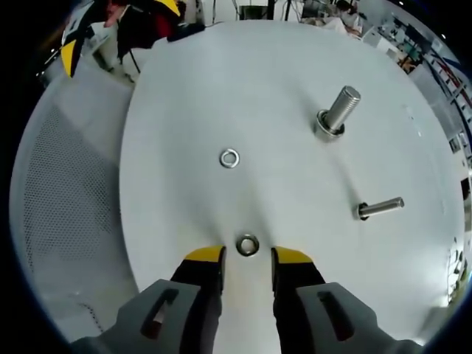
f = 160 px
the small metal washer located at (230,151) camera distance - 14 centimeters.
